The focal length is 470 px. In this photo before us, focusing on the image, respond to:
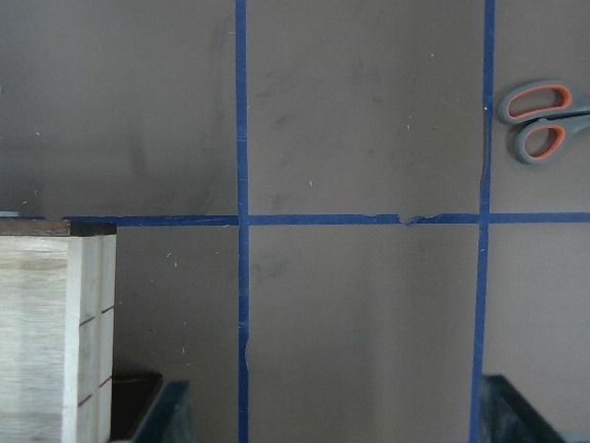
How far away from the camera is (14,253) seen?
0.344 metres

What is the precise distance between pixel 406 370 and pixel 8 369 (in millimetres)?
355

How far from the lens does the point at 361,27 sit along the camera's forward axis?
1.461 ft

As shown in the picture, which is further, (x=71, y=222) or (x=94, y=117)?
(x=94, y=117)

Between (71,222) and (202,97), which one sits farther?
(202,97)

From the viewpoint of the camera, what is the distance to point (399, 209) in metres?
0.466

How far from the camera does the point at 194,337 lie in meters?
0.473

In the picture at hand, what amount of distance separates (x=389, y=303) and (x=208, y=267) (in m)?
0.184

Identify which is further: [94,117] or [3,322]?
[94,117]

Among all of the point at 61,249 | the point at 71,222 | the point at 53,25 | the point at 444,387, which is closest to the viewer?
the point at 71,222

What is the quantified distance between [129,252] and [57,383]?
0.478 ft

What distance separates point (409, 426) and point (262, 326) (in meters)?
0.186

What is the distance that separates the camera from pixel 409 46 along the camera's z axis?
0.449 m

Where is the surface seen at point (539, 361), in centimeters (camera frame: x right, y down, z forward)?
(25.3, 14.5, 48.7)

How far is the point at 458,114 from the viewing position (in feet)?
1.500

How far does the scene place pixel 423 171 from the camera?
0.462 m

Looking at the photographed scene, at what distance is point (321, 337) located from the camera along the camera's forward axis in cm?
47.7

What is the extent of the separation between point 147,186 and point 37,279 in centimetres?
14.2

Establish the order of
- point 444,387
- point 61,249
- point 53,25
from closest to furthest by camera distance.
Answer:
point 61,249 < point 53,25 < point 444,387

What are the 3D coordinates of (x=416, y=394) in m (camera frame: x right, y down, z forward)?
(0.125, 0.178, 0.487)

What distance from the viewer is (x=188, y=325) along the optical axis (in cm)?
47.1

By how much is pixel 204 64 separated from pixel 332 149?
0.146 metres

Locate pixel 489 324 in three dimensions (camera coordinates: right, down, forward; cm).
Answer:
(19.9, 10.5, 48.1)
